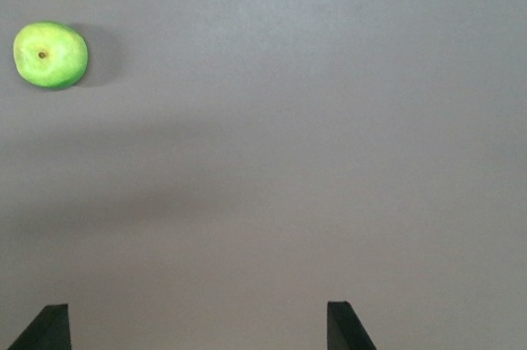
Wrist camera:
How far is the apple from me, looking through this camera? 0.49 m
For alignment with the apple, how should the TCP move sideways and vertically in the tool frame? left: 0.18 m, up: 0.13 m
